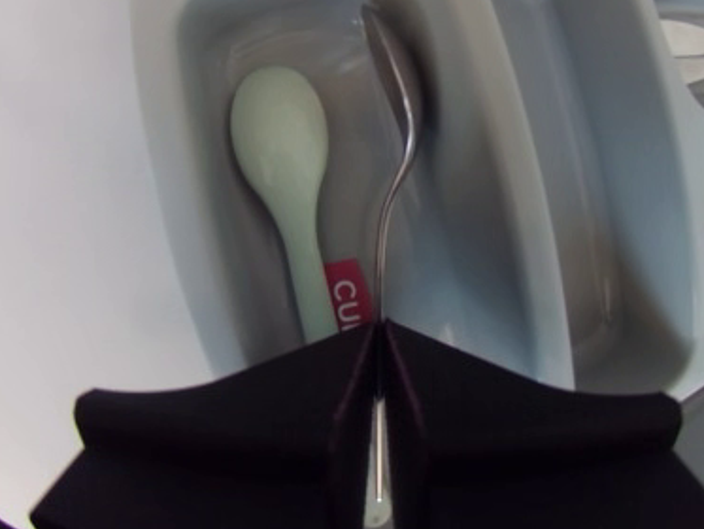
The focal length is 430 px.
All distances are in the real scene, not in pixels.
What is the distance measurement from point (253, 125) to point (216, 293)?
0.041 metres

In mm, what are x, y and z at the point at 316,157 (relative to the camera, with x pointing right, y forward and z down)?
(-9, 101, -26)

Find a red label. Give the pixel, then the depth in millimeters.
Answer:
(348,301), 110 millimeters

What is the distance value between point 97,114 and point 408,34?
91mm

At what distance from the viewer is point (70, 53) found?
100 mm

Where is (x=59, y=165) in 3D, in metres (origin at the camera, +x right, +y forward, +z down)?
(-0.088, 0.105, -0.027)

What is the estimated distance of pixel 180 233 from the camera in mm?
87

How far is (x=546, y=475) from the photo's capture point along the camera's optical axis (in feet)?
0.127

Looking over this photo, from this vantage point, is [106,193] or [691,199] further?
[106,193]

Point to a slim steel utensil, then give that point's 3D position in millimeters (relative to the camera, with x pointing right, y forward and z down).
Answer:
(399, 110), at (11, 98, -37)

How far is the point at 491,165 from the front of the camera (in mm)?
84

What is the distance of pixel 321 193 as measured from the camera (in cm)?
11.2

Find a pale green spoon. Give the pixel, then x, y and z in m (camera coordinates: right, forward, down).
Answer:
(285, 155), at (-0.016, 0.099, -0.025)

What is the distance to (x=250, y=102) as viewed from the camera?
0.098 m

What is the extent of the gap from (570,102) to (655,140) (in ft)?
0.105

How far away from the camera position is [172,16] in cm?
7.6

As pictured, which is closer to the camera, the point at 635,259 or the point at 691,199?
the point at 691,199

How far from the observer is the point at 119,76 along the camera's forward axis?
0.104m

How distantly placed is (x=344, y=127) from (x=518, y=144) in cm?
4.7
